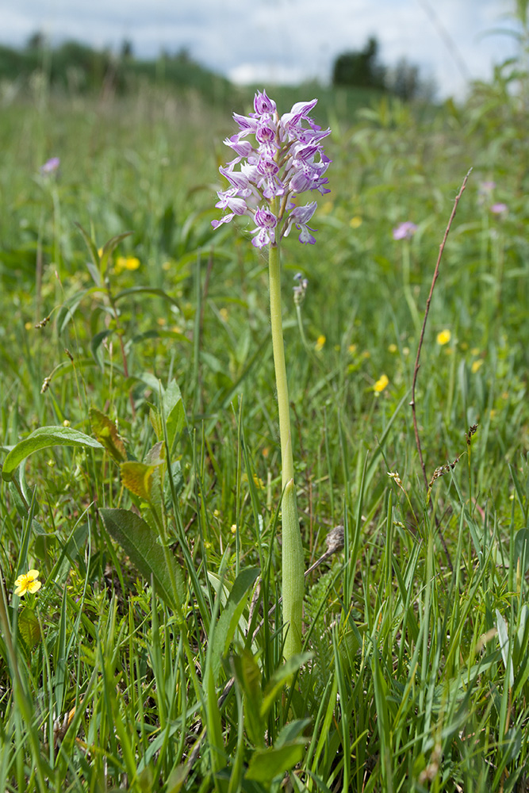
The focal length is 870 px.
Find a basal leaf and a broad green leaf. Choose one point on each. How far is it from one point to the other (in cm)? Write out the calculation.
Basal leaf: at (146, 553), depth ≈ 39.5 cm
Broad green leaf: at (231, 616), depth ≈ 35.9 cm
Offset across the image ≈ 4.5 cm
Depth offset = 39.5 − 35.9 = 3.6 cm
Distance = √(offset across the image² + depth offset²) = √(4.5² + 3.6²) = 5.8 cm
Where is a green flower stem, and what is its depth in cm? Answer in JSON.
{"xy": [287, 480], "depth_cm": 37.2}
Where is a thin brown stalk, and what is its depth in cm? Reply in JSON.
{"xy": [419, 349], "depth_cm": 43.0}
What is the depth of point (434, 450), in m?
0.598
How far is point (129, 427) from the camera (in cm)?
55.1
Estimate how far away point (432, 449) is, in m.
0.597
